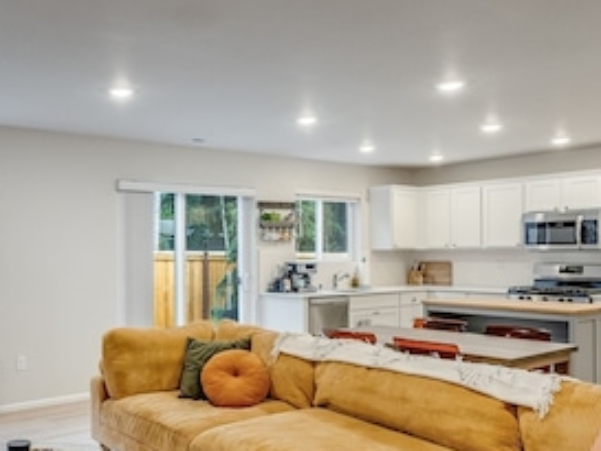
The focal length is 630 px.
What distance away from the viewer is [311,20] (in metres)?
3.13

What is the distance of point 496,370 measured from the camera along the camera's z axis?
298 centimetres

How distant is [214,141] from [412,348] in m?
3.13

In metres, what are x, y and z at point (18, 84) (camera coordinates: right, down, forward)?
(-1.76, -0.90, 3.71)

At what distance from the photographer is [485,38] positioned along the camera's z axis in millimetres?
3586

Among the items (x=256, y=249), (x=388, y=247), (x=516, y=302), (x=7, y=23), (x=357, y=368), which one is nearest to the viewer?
(x=7, y=23)

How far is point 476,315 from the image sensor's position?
608 cm

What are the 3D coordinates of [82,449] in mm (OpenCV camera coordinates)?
(-1072, 1119, 2897)

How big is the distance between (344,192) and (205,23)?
515cm

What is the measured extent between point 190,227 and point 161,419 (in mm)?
3412

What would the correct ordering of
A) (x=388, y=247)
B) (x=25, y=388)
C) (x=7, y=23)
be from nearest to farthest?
(x=7, y=23)
(x=25, y=388)
(x=388, y=247)

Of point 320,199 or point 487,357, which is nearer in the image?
point 487,357

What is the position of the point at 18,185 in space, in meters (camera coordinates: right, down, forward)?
(-2.36, -0.35, 4.93)

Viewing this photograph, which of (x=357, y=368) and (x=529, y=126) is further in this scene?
(x=529, y=126)

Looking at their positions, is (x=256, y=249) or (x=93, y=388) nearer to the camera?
(x=93, y=388)

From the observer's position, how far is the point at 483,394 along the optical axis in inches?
115

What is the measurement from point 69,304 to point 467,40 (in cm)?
364

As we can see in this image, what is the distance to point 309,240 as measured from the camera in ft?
25.6

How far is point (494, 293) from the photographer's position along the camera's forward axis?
7871mm

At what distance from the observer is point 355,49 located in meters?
3.62

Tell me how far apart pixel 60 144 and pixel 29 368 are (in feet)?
6.49

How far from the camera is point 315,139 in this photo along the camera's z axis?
6.32 meters

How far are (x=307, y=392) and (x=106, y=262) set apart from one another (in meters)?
2.71
